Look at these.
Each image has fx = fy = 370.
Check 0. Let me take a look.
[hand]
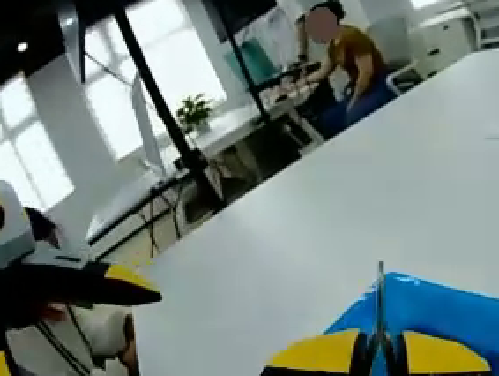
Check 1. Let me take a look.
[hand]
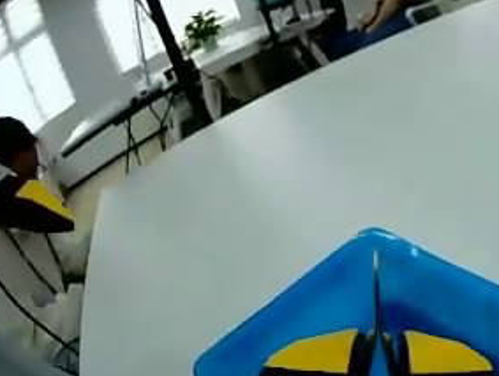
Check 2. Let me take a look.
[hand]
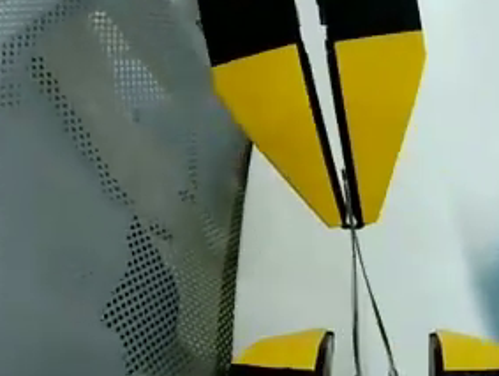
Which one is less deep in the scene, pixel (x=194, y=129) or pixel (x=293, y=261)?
Pixel (x=293, y=261)

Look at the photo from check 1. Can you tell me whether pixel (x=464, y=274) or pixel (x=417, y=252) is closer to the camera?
Pixel (x=464, y=274)

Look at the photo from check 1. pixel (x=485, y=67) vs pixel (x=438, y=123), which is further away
Pixel (x=485, y=67)

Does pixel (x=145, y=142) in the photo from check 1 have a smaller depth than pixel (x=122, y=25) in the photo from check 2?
Nope

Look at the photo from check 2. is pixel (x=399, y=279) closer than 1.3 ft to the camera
Yep

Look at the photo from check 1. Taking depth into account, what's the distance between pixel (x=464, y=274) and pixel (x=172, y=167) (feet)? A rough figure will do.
Approx. 2 ft

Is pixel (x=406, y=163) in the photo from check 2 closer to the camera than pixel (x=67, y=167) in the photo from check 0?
Yep

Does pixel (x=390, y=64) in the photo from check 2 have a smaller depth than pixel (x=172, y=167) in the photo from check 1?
Yep

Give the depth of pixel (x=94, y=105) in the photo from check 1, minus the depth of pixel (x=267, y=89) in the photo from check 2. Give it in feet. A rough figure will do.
12 ft

